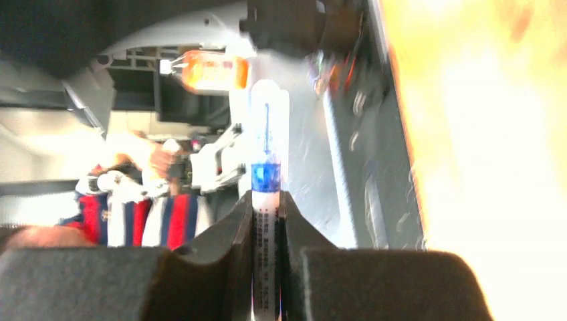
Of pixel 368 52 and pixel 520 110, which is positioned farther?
pixel 368 52

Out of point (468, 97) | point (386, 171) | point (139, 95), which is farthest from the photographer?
point (139, 95)

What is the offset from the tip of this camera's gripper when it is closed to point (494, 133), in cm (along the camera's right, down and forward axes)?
(17.5, -4.0, 7.6)

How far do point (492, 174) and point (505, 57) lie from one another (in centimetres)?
9.1

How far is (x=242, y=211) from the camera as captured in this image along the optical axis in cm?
10.8

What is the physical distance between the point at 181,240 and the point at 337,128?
753 mm

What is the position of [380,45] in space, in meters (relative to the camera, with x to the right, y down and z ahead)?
(0.112, -0.127, 0.322)

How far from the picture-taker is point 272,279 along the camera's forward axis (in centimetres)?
4.6

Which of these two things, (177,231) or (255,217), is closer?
(255,217)

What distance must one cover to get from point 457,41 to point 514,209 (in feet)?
0.48

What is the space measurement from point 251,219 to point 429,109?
24.0 cm

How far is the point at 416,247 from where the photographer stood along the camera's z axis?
300mm

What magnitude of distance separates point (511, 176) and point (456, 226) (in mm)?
67

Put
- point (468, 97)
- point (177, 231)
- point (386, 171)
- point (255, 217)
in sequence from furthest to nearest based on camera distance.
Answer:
point (177, 231) → point (386, 171) → point (468, 97) → point (255, 217)

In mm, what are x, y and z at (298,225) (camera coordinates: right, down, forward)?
(6, 22, 94)

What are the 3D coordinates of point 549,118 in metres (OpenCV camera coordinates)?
(0.183, -0.027, 0.194)

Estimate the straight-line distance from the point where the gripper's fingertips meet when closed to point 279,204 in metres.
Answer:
0.04

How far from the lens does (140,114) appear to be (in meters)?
3.71

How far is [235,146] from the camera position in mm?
821

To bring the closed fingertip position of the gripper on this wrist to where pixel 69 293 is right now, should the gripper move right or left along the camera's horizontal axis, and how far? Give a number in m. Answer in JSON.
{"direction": "left", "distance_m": 0.017}

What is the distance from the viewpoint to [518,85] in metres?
0.21

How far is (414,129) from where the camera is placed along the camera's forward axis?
291 millimetres

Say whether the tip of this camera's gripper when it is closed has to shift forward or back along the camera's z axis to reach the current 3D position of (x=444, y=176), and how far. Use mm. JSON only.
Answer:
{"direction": "forward", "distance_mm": 117}

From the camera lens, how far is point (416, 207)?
0.30 m

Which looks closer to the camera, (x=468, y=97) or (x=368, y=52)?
(x=468, y=97)

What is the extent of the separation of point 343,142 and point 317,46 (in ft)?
0.43

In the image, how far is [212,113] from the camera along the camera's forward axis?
2395mm
